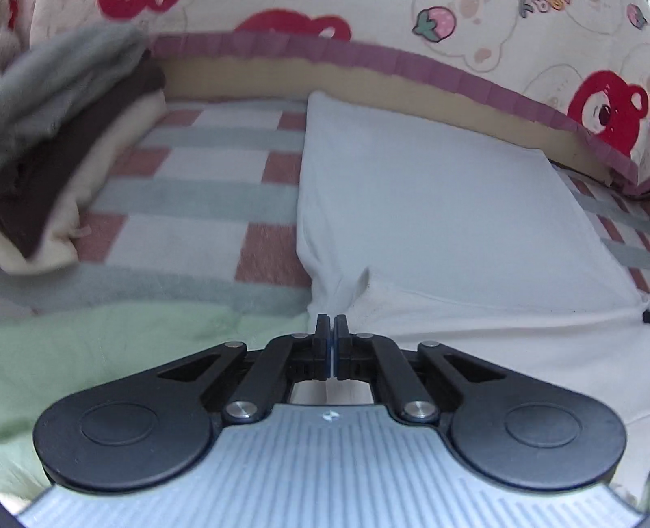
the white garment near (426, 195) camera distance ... 36 cm.
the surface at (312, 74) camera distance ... 45 cm.
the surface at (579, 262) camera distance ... 33 cm.
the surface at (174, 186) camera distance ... 32 cm.
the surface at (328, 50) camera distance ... 42 cm.
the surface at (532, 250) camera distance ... 33 cm.
